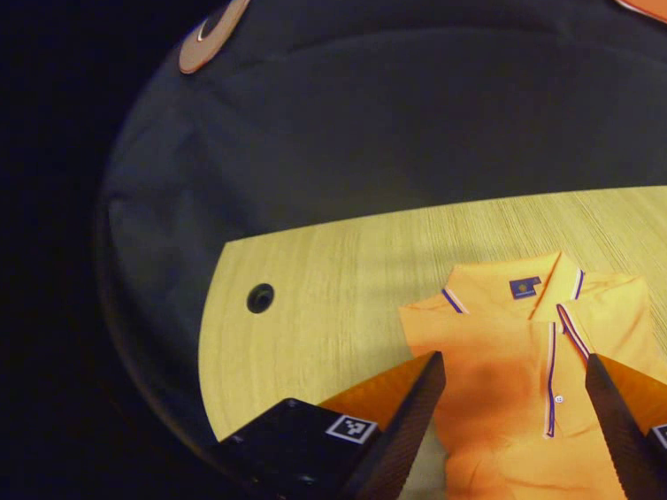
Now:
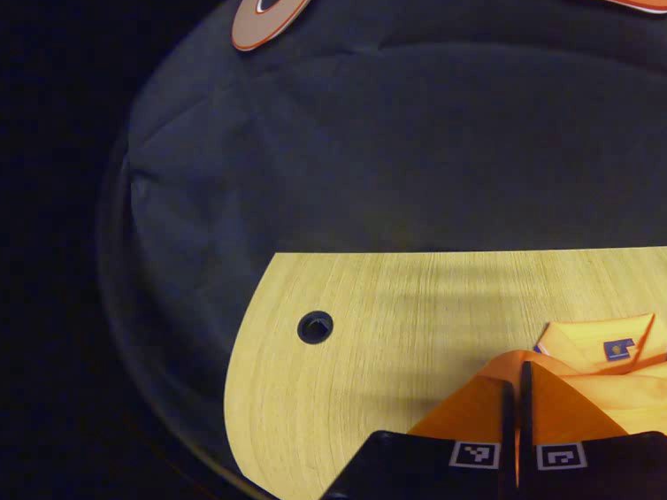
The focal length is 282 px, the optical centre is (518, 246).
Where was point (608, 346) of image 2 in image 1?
[514, 285]
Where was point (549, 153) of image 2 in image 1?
[428, 111]
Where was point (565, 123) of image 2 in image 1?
[435, 83]
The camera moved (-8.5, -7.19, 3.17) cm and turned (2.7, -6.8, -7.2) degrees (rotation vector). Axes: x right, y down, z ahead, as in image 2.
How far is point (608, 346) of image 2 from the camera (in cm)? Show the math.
In image 1: (514, 285)
Lens distortion: too large to triangulate
Depth by eye ≈ 32.5 cm
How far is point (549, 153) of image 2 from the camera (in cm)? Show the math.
In image 1: (428, 111)
Lens distortion: too large to triangulate
Depth by eye ≈ 28.9 cm
